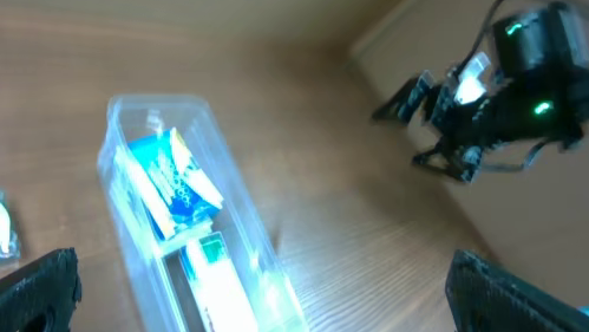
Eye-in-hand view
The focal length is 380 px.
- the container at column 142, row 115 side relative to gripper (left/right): left
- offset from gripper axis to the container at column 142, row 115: 6 in to the left / 4 in down
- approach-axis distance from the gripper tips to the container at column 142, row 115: 14 in
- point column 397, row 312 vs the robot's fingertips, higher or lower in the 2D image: lower
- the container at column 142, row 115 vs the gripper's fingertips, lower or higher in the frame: higher
